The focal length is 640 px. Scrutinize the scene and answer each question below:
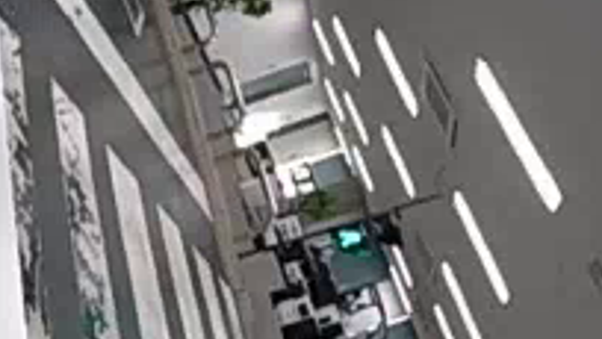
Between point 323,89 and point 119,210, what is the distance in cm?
525.5

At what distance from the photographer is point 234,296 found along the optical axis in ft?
22.510

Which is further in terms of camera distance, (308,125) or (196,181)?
(308,125)

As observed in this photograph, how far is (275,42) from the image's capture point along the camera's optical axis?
8515mm

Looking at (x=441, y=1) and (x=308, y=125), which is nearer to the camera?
(x=441, y=1)

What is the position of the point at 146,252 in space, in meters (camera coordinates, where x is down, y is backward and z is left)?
(0.525, -3.991, 0.990)

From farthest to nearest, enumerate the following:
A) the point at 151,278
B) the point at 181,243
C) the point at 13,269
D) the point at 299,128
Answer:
the point at 299,128 → the point at 181,243 → the point at 151,278 → the point at 13,269

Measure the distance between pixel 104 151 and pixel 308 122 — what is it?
4.960 meters

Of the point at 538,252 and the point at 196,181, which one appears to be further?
the point at 196,181

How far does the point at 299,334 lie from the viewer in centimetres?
940.3

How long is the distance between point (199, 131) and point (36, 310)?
214.74 inches

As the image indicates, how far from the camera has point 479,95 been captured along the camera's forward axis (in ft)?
17.465

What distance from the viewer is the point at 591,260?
4.363 m

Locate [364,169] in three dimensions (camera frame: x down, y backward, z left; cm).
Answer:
(0.1, -827.7, -77.7)

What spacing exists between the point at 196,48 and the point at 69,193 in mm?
5699

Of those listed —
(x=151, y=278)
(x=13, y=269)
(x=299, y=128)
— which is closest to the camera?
(x=13, y=269)

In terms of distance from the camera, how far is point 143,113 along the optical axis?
5.432m

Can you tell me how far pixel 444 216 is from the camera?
7520 millimetres

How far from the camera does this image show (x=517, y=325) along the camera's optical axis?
6.515 metres

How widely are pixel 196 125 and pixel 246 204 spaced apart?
136.0 centimetres

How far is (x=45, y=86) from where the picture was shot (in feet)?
10.548

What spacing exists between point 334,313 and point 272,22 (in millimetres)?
4516

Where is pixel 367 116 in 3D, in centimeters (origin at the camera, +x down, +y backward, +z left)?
(-65.7, -807.1, -79.3)
